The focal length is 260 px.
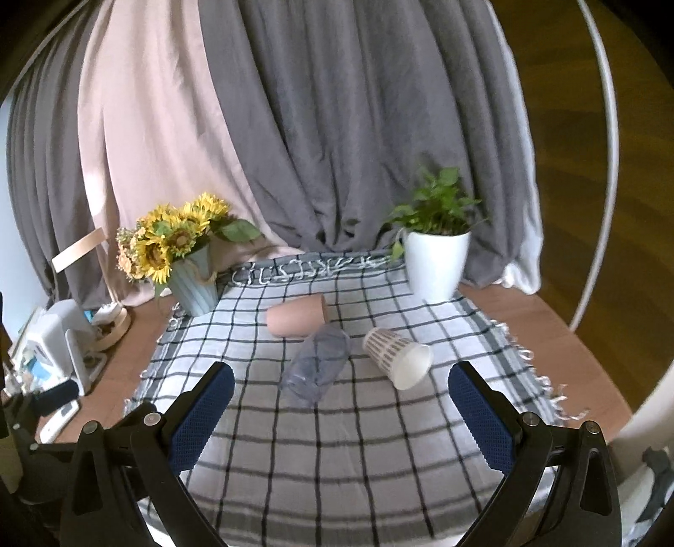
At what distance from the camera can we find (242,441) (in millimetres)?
292

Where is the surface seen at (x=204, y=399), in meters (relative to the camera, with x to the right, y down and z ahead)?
(-0.050, 0.041, 0.081)

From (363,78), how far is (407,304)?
19.15 inches

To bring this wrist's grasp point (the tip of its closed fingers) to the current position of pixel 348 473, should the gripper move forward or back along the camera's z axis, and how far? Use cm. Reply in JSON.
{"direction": "forward", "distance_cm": 12.0}

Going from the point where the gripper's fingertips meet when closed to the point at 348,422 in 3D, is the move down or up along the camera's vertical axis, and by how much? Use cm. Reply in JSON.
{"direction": "down", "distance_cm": 14.3}

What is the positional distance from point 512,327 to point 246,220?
0.637m

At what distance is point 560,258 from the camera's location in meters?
0.407

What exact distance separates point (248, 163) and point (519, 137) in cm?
63.3

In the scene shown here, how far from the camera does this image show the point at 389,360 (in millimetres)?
341

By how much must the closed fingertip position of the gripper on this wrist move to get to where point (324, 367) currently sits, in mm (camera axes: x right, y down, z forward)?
(-27, 90, 272)

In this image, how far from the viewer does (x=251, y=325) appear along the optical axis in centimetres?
51.9

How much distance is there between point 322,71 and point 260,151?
0.236m

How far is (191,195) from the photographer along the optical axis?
0.549 metres

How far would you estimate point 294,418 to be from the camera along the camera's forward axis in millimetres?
326

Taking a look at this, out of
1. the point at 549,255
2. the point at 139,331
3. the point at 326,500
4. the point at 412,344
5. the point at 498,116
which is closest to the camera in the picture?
the point at 326,500

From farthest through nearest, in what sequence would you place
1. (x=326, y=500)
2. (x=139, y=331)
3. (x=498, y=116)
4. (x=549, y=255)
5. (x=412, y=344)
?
(x=139, y=331) > (x=549, y=255) > (x=498, y=116) > (x=412, y=344) > (x=326, y=500)

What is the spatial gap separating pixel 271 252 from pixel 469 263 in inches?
20.30

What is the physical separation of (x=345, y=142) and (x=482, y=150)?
0.287 metres

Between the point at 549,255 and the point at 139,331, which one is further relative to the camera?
the point at 139,331

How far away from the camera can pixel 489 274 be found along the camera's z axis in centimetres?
53.0

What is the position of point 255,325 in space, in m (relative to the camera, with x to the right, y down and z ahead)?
(-0.178, 0.076, 0.518)

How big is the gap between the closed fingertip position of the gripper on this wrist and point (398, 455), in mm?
224

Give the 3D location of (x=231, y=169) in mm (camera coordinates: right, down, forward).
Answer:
(-277, -303, 568)

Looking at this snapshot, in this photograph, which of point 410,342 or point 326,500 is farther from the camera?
point 410,342

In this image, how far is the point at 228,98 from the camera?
0.448m

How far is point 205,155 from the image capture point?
488mm

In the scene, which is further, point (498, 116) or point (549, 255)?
point (549, 255)
